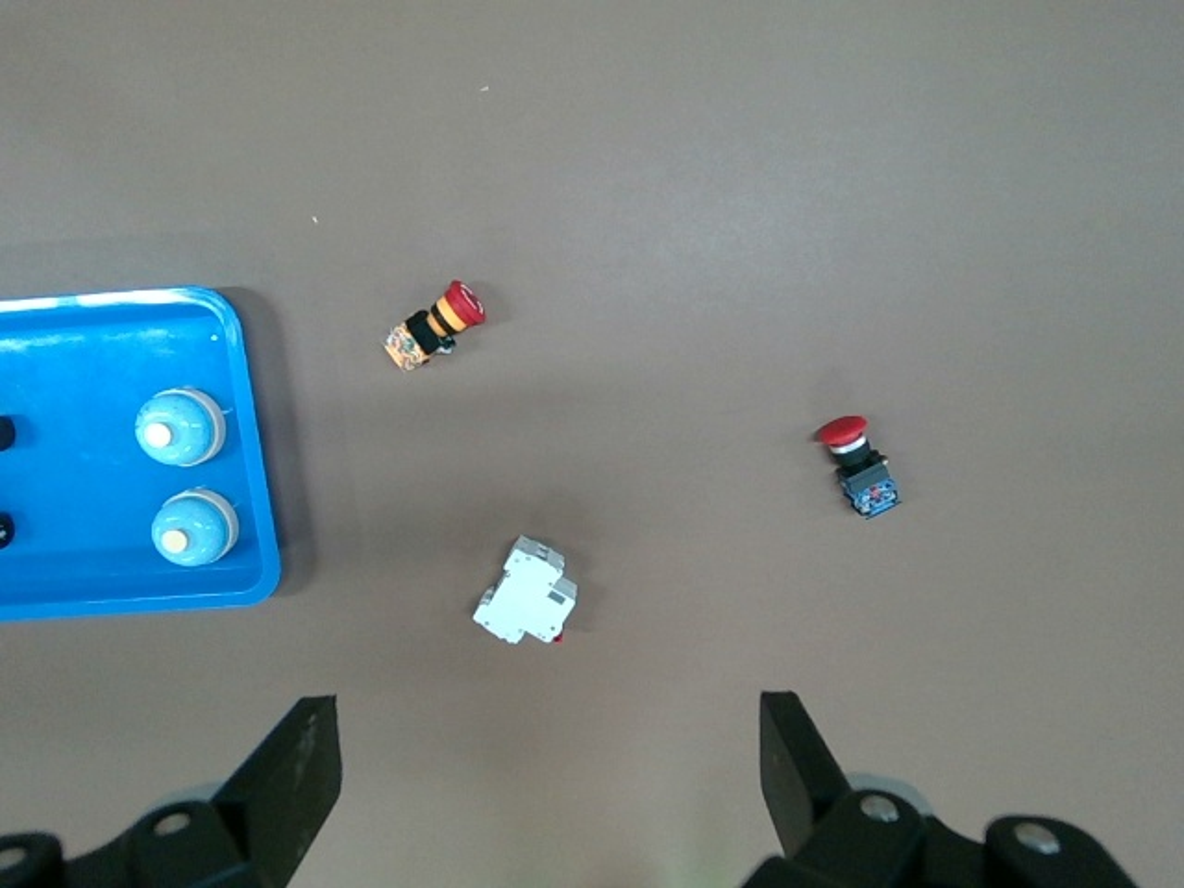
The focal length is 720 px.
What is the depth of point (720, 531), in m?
0.608
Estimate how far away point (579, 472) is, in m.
0.601
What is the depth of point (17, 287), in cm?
58.0
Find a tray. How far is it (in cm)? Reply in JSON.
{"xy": [84, 359], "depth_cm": 59.1}
